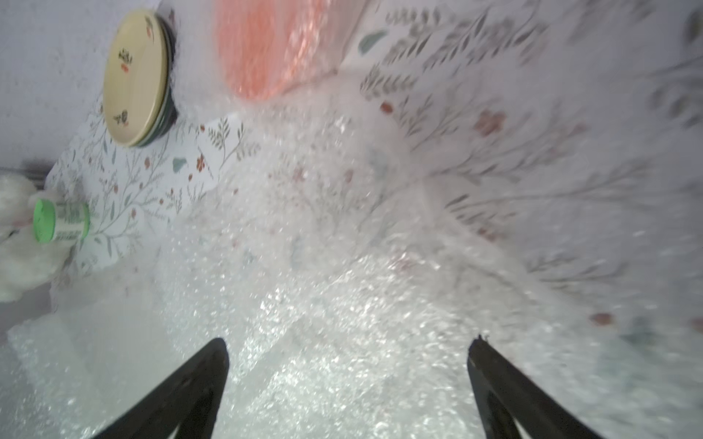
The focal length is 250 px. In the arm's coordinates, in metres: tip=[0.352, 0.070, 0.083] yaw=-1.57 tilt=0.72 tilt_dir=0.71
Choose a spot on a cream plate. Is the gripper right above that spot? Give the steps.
Cream plate: pixel (137, 60)
Spot straight below the gripper: (405, 307)
Offset right in the picture ≈ -0.347 m
Offset up in the picture ≈ 0.254 m
Picture right, in the arm's axes = (cos(yaw), sin(yaw)) = (cos(-1.57), sin(-1.57)) = (0.001, -1.000)
Picture up, in the arm's axes = (-sin(yaw), cos(yaw)) = (1.000, 0.001)
Move = offset right · picture right + offset up · picture up = -0.347 · (0.001, -1.000) + 0.254 · (1.000, 0.001) = (0.254, 0.347) m
Goal = tip + move = (0.352, 0.070) + (0.254, 0.347) = (0.606, 0.417) m
Length of the move = √(0.254² + 0.347²) = 0.430 m
Lined up (within 0.02 m)? 0.430 ≥ 0.02, so no
